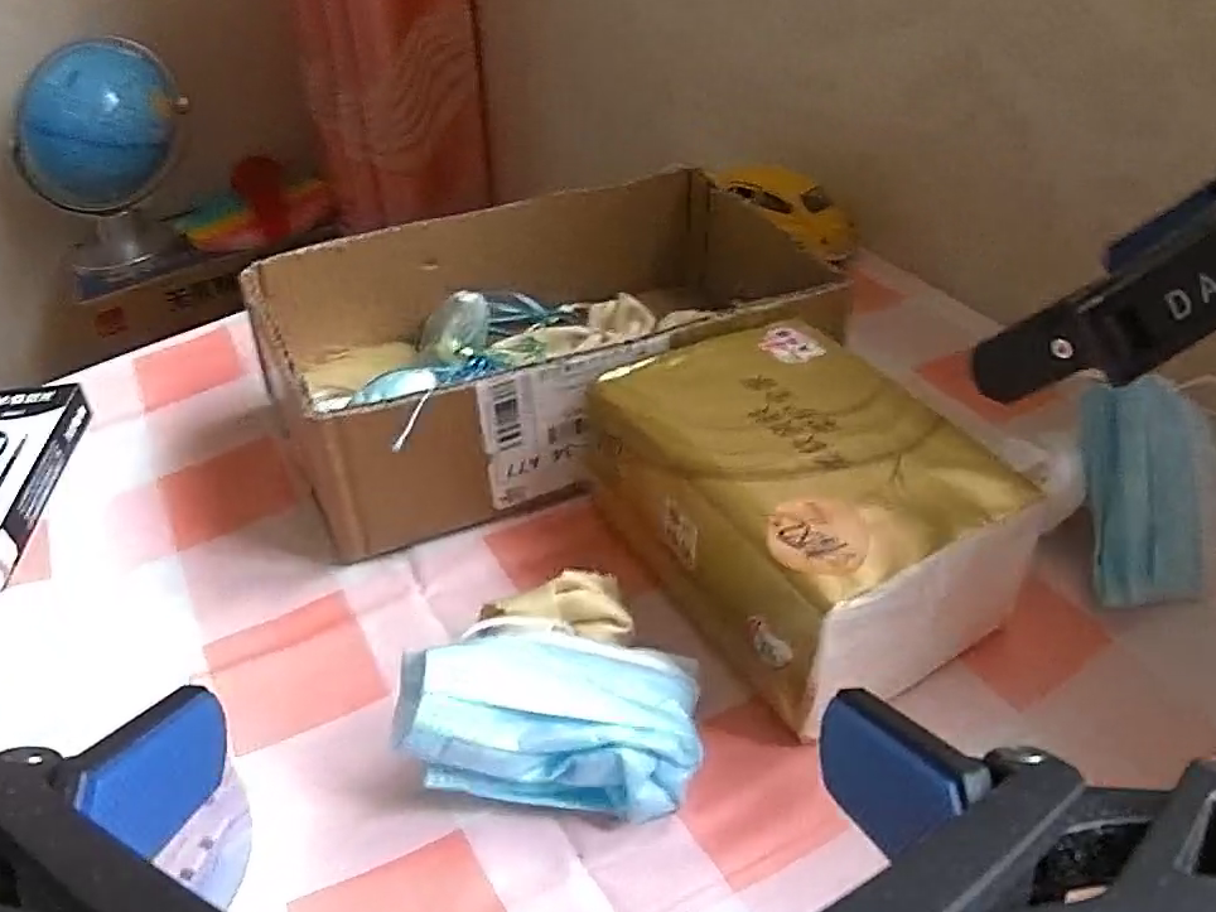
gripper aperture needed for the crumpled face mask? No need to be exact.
about 2 in
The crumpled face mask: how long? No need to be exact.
about 3 in
